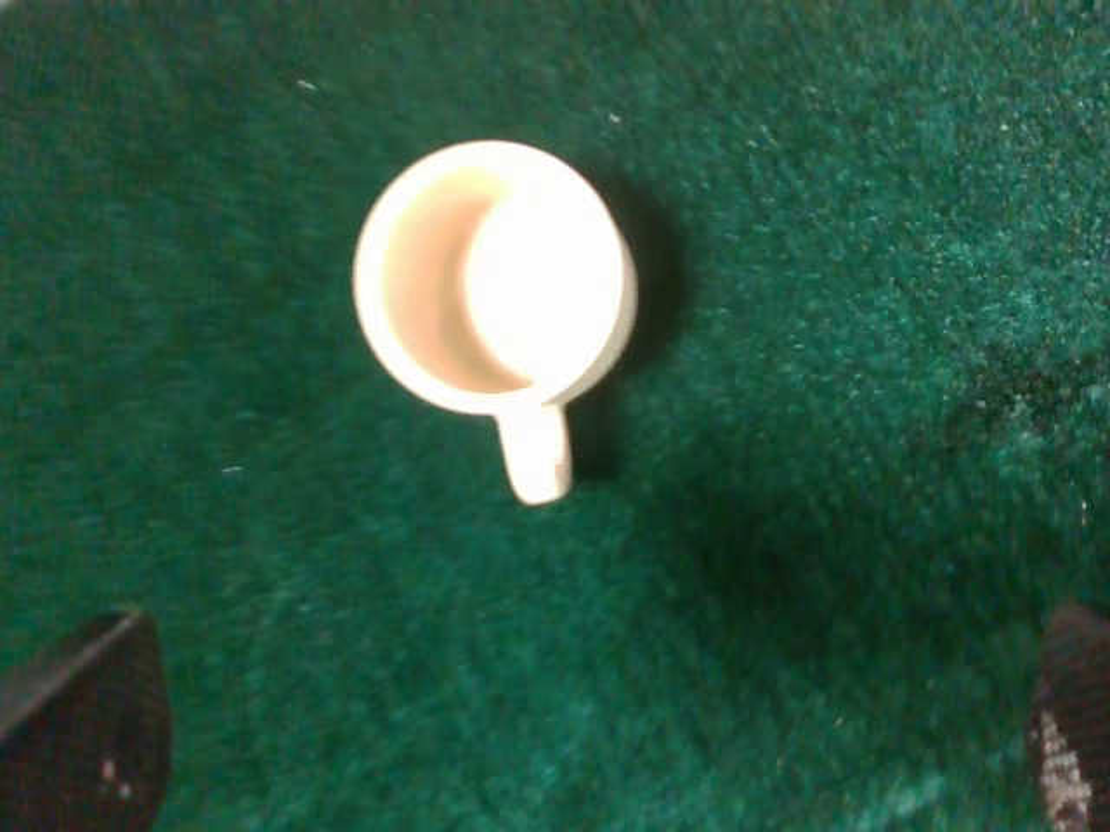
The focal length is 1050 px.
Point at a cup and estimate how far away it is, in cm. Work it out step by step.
Position in the image: (495, 273)
Edges: (391, 184), (597, 382)
Span in pixels = √((597 - 391)² + (382 - 184)²) = 286 px
Real span ≈ 4.8 cm
Depth = focal length × real span / span in pixels = 1050 × 4.8 / 286 = 17.6 cm
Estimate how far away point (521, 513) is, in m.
0.201
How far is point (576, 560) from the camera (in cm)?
19.9
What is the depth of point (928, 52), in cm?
18.9
